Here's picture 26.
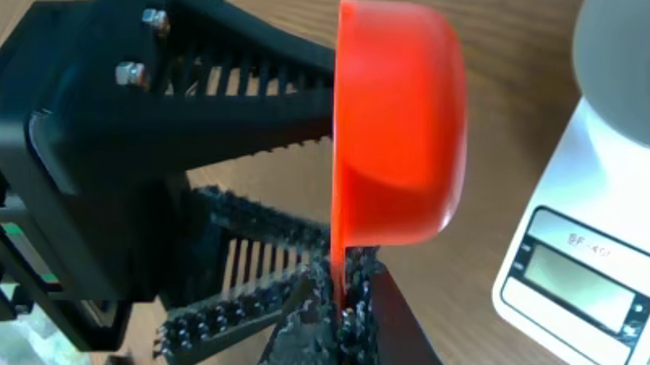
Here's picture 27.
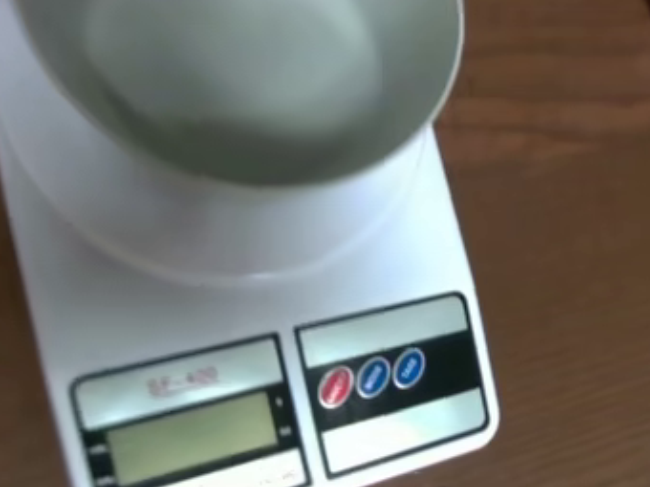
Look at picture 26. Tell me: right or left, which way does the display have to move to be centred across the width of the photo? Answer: left
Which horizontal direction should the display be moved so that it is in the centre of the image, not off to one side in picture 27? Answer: right
